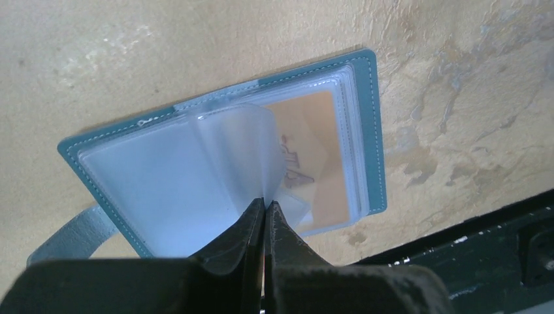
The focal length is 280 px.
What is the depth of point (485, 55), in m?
0.147
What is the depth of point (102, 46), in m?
0.124
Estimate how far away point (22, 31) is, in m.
0.118
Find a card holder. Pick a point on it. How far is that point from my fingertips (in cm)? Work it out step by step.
Where the fingertips would meet: pixel (266, 205), depth: about 14.8 cm
Card holder: pixel (193, 150), depth: about 15.2 cm
Forward = object depth - fingertip depth = 15.2 - 14.8 = 0.4 cm
Right of the fingertips: about -4.0 cm
Down from the fingertips: about -2.9 cm
Distance = sqrt(forward^2 + right^2 + down^2) = sqrt(0.4^2 + (-4.0)^2 + (-2.9)^2) = 5.0 cm
